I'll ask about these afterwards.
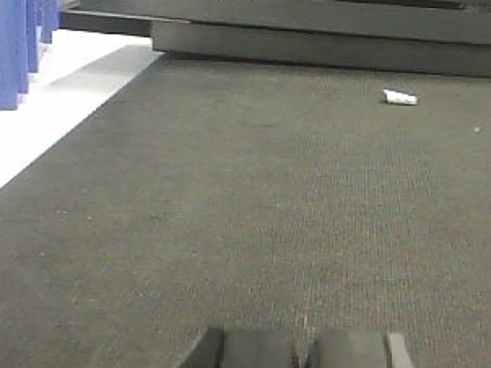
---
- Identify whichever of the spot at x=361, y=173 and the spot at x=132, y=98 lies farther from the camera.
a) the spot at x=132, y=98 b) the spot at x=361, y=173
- a
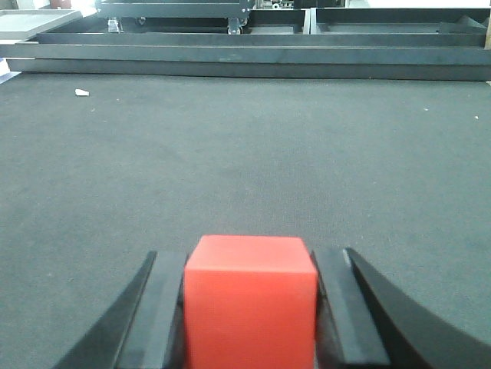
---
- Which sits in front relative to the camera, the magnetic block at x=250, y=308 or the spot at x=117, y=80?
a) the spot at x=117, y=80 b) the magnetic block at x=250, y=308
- b
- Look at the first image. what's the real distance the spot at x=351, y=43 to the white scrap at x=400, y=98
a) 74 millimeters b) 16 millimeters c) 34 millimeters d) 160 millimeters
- d
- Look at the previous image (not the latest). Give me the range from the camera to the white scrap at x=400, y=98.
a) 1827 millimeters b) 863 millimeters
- b
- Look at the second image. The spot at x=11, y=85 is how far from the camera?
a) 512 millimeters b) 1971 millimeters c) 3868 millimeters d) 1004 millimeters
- d
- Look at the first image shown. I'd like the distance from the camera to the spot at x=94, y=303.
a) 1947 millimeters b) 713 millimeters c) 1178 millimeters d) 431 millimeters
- d
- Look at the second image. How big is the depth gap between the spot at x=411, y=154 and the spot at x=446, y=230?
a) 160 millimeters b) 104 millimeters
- a
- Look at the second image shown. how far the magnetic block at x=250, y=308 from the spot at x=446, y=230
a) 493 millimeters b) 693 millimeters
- a
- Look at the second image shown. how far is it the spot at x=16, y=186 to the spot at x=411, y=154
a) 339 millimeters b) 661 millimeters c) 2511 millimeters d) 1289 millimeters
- b
